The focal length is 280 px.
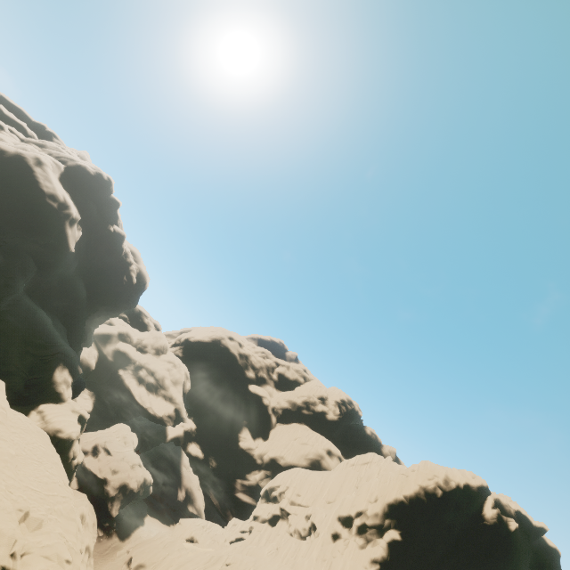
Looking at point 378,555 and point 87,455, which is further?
point 87,455

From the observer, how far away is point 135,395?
234 ft

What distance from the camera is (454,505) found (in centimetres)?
3912

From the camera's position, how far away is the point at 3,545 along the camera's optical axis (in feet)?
51.2

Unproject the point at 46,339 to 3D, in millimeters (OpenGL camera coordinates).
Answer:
(-34012, -7820, -40688)

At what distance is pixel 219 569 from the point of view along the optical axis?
36812 millimetres

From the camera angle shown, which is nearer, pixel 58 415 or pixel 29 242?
pixel 58 415

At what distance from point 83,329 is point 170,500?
43356 millimetres

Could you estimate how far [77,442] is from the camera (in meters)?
36.1

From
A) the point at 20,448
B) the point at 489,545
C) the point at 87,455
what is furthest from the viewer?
the point at 87,455

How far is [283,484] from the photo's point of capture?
57.6 meters

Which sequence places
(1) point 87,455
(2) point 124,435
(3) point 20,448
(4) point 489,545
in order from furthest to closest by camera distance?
(2) point 124,435 > (1) point 87,455 > (4) point 489,545 > (3) point 20,448

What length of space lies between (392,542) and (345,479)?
21.3m

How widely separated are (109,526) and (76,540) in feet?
94.5

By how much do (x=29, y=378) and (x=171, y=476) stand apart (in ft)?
153

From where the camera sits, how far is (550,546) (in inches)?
1695

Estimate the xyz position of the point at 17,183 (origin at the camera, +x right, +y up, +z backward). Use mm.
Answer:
(-33337, 12591, -35500)

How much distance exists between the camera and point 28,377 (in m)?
36.5

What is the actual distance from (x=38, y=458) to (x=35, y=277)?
27671mm

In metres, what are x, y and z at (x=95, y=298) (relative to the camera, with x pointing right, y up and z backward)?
(-36.13, -2.64, -54.41)

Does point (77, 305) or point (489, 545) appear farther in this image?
point (77, 305)

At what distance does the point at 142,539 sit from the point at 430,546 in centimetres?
4442

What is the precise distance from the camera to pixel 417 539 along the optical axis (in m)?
36.8
